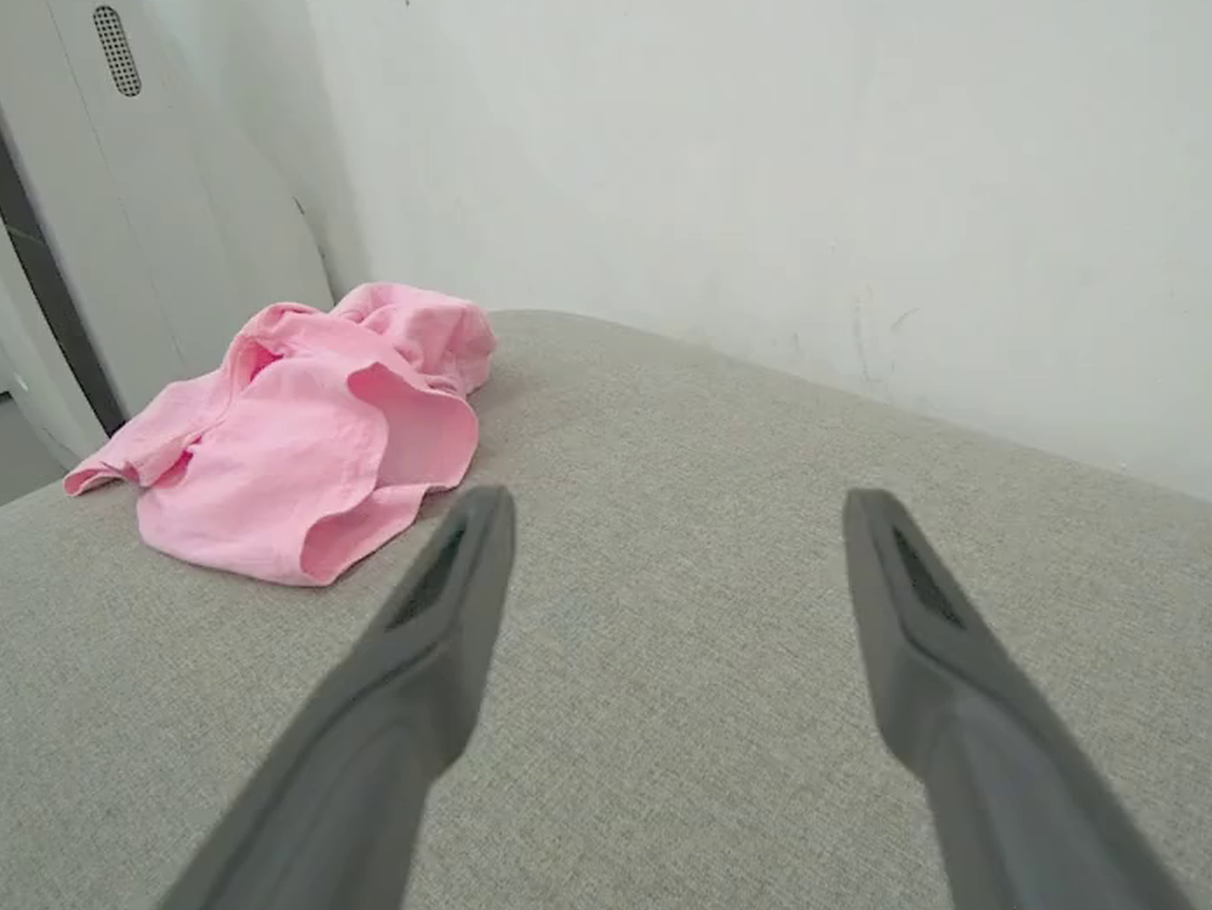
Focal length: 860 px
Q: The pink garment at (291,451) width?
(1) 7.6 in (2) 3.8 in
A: (1)
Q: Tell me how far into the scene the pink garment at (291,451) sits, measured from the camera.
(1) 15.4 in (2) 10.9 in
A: (1)
